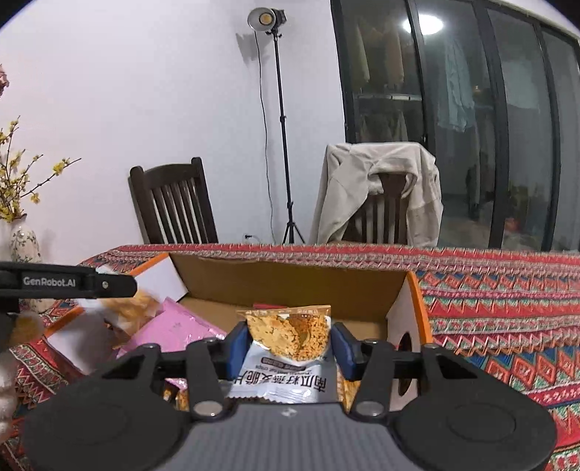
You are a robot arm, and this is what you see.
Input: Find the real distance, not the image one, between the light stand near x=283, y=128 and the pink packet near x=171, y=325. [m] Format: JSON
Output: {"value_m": 1.592}
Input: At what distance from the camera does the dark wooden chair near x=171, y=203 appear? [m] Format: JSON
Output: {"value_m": 0.940}
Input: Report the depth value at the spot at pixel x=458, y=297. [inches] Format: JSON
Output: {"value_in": 12.9}
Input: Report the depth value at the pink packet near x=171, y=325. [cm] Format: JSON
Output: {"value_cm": 23.1}
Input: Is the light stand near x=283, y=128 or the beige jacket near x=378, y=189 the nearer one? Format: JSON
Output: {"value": "beige jacket"}
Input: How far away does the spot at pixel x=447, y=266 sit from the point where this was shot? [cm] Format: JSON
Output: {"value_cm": 42.6}
